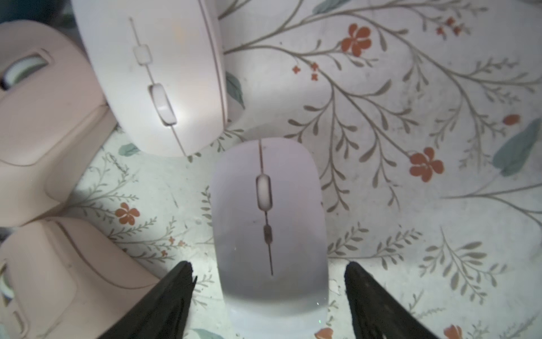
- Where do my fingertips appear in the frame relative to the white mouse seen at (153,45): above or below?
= below
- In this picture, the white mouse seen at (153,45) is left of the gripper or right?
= left
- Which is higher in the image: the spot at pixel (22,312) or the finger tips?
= the finger tips
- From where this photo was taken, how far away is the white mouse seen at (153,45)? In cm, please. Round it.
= 8
